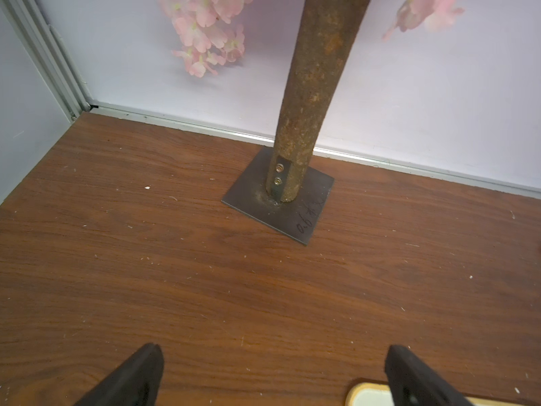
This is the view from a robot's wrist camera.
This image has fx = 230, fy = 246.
Question: Judging by depth only, is the spot at pixel (212, 138) nearer to the viewer than the spot at pixel (103, 365)?
A) No B) Yes
Answer: A)

Question: Judging by depth only, is the spot at pixel (396, 147) nearer to the viewer than the spot at pixel (203, 335)?
A) Yes B) No
Answer: B)

Question: Judging by depth only, is the spot at pixel (12, 286) nearer to the viewer than the spot at pixel (509, 208)?
A) No B) Yes
Answer: B)

Question: What distance is the spot at pixel (75, 138) from the camera at?
A) 1348 mm B) 385 mm C) 585 mm D) 888 mm
Answer: B)

Question: how far is the spot at pixel (75, 138) from the spot at pixel (103, 365) in real life
A) 635 mm B) 1185 mm C) 2211 mm D) 340 mm
Answer: D)

Question: The spot at pixel (12, 286) is how far from the spot at pixel (203, 335)?
A) 307 mm B) 214 mm
Answer: B)

Question: How far apart, point to point, are the spot at pixel (212, 138) and the spot at pixel (396, 147)?
A) 347 mm B) 674 mm
Answer: A)

